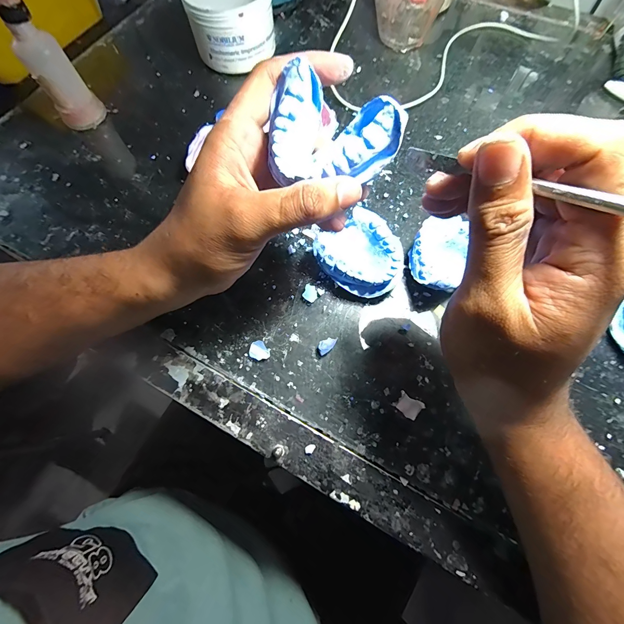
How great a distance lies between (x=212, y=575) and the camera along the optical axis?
0.277m

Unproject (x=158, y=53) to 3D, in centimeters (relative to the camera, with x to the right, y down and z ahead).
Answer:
(-18.5, -31.1, 37.8)

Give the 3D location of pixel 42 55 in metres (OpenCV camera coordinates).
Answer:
(-0.239, -0.228, 0.278)

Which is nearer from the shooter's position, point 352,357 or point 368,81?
point 352,357

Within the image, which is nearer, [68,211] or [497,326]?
[497,326]

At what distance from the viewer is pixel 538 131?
113mm

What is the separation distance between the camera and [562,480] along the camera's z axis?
5.64 inches

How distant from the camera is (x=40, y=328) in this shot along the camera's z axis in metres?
0.201

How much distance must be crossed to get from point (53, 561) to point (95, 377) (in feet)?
2.736

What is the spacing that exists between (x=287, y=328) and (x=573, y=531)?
0.198 m

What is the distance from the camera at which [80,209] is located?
30.1 centimetres

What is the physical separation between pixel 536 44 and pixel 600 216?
0.417m

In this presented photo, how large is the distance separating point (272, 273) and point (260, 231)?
115mm

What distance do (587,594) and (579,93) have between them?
453 mm

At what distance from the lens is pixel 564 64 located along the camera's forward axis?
14.08 inches

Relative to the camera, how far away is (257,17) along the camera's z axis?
0.328 m

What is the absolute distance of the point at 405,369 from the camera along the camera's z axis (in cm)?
24.3

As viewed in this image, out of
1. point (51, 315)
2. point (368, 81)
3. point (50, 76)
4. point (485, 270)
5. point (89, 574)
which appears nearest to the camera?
point (485, 270)

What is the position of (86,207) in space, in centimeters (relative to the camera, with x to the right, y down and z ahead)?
(-21.7, -10.1, 30.1)

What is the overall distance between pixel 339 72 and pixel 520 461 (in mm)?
228

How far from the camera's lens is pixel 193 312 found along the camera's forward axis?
26.1 centimetres

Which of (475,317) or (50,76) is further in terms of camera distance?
(50,76)

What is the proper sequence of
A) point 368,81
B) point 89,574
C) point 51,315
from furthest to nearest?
point 368,81 > point 89,574 > point 51,315
